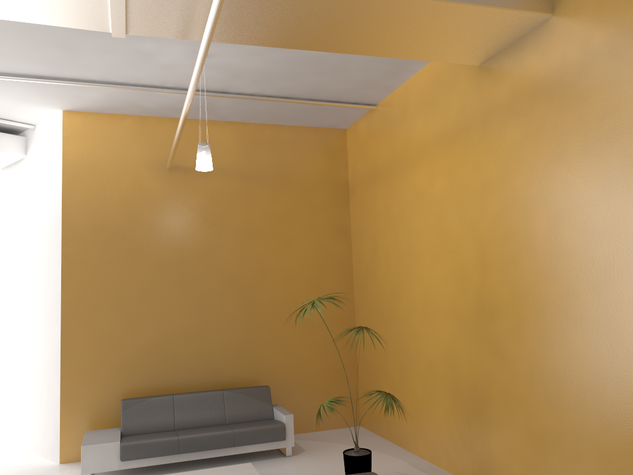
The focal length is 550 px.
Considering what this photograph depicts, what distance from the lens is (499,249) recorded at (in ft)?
16.6

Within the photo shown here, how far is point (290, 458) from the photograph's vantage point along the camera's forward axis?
21.6 ft

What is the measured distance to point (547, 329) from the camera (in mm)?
4479

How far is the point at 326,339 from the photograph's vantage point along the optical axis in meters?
8.06

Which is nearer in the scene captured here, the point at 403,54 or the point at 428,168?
the point at 403,54

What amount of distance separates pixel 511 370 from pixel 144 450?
4011 mm

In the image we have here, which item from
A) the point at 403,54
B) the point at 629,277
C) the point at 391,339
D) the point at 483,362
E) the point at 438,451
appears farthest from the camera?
the point at 391,339

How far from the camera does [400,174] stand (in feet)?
22.5

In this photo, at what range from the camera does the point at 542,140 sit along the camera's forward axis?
452 centimetres

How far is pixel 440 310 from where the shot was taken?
6.00 metres

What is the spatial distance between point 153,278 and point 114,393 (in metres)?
1.54

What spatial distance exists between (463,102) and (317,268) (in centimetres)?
348

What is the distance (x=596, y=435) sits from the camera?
4009 millimetres

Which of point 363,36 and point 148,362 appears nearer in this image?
point 363,36

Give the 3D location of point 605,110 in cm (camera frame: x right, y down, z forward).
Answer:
(207, -91, 393)

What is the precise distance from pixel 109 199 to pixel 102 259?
2.63 feet

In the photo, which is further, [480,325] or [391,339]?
[391,339]

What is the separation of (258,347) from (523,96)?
483 cm

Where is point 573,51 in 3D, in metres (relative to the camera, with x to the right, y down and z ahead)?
(1.97, -1.43, 4.21)

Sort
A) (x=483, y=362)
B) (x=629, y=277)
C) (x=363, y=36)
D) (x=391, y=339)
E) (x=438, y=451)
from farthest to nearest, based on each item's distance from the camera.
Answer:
(x=391, y=339), (x=438, y=451), (x=483, y=362), (x=363, y=36), (x=629, y=277)

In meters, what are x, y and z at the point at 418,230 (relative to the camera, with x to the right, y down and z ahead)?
(1.20, -0.08, 6.44)

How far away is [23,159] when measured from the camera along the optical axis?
315 inches

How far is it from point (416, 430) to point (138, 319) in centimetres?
381
